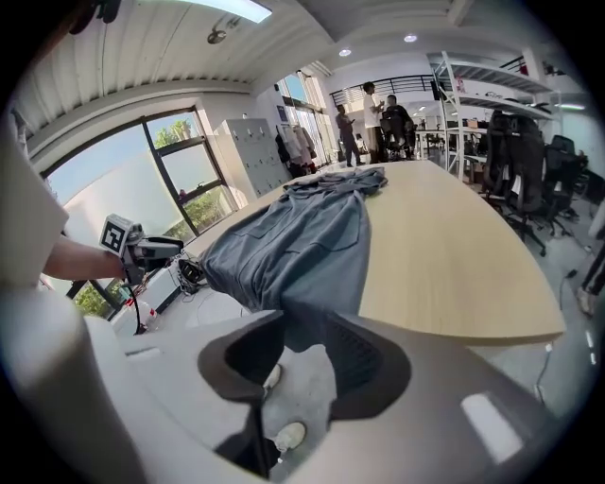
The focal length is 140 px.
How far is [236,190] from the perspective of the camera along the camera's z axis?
7.574ft

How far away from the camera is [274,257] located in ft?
0.781

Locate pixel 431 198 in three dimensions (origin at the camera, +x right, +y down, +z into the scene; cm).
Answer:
(31.4, -10.7, 27.5)

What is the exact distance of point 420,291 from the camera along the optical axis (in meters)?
0.127

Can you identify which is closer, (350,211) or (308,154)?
(350,211)

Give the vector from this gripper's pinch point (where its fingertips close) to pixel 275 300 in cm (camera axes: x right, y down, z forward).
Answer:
(-3.3, 2.8, 8.3)

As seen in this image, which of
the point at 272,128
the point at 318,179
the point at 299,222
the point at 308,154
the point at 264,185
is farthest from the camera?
the point at 308,154

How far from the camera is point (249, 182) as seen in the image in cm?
204.4

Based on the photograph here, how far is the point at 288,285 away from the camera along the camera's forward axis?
0.193 metres

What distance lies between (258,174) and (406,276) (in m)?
2.448

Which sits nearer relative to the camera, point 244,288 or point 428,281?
point 428,281

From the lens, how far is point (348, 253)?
0.202m

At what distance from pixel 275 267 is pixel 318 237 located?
83 mm

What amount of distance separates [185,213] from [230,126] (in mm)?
1460

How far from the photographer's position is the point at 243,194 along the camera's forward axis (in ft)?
7.489

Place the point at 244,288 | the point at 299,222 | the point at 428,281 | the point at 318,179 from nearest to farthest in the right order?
1. the point at 428,281
2. the point at 244,288
3. the point at 299,222
4. the point at 318,179

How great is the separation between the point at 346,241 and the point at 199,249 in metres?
0.504

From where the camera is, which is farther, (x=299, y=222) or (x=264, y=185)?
(x=264, y=185)

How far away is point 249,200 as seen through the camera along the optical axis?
2.311 metres

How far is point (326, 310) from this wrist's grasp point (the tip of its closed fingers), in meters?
0.057

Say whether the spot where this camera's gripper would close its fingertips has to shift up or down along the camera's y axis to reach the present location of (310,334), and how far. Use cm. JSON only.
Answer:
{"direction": "down", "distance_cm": 8.1}

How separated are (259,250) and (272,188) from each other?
240.0cm

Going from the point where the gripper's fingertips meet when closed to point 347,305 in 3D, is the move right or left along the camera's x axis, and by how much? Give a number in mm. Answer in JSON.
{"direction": "right", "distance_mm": 53}

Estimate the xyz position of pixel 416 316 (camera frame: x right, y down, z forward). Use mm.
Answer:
(109, 73, 109)

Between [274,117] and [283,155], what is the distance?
107.9 cm

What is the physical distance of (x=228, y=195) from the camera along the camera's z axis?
2452 millimetres

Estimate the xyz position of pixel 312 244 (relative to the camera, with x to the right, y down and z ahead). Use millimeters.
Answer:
(13, 4, 220)
